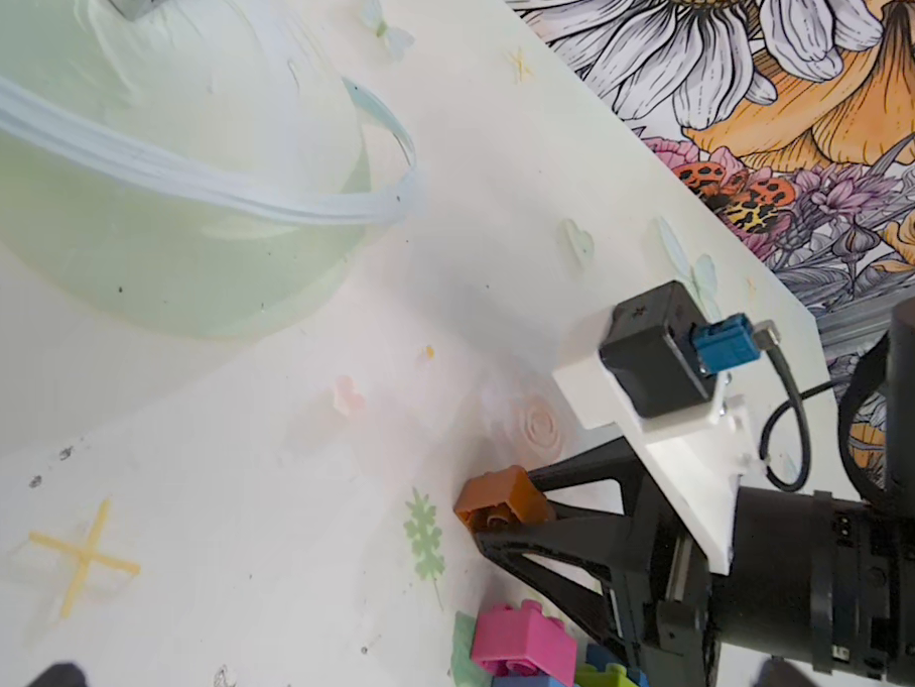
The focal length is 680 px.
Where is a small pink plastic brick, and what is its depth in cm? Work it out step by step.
Pixel: (524, 644)
Edge pixels: (475, 632), (577, 648)
Size in the image = √((577 - 475)² + (648 - 632)²) = 103 px
Real size ≈ 4.3 cm
Depth = focal length × real size / size in the image = 680 × 4.3 / 103 = 28.4 cm
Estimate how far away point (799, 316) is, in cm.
85.1
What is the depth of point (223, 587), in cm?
22.6
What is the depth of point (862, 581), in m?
0.24
